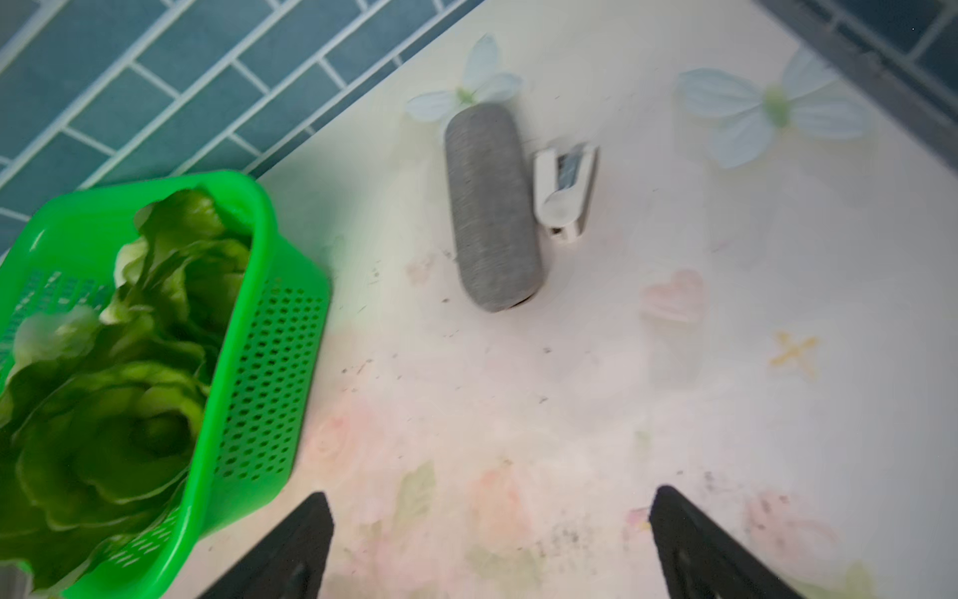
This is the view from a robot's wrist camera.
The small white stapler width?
around 3.8 centimeters
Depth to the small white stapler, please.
around 23.6 centimeters
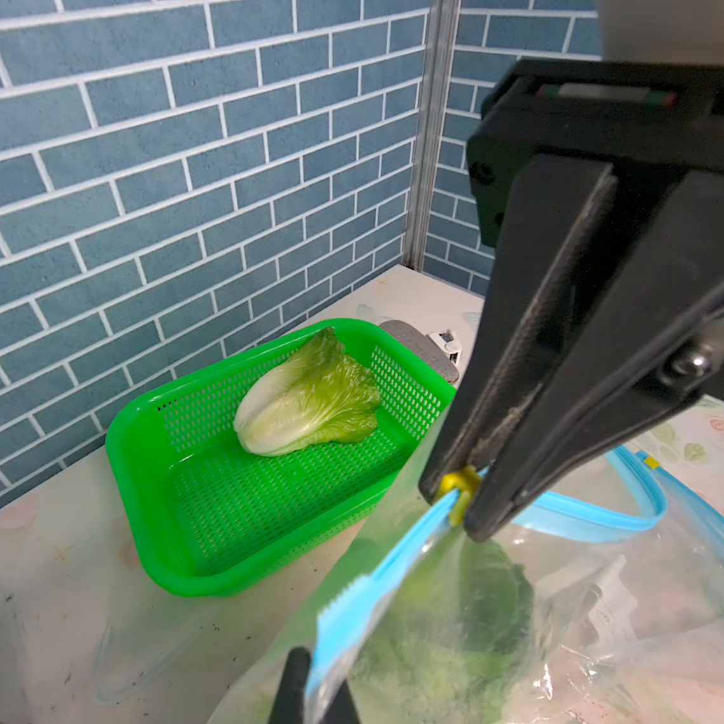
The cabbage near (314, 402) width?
around 11.0 centimeters
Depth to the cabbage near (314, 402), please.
around 51.5 centimeters
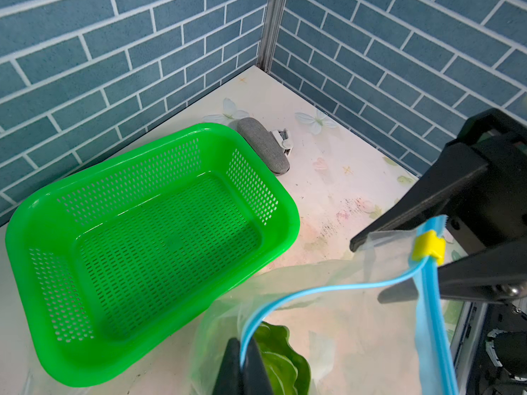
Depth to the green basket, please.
around 42.0 centimeters
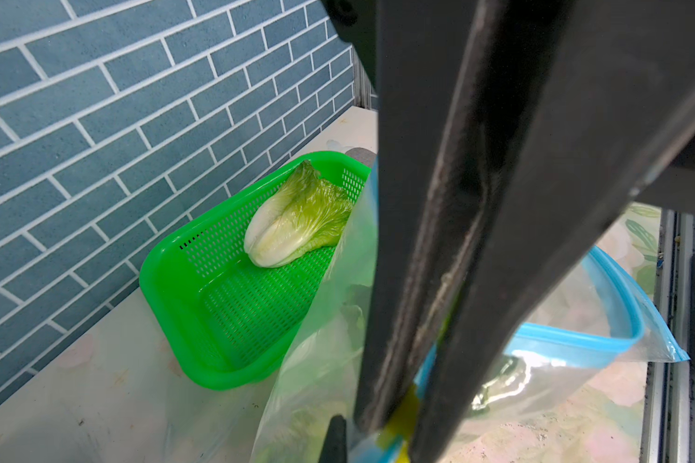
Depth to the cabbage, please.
around 48.3 centimeters
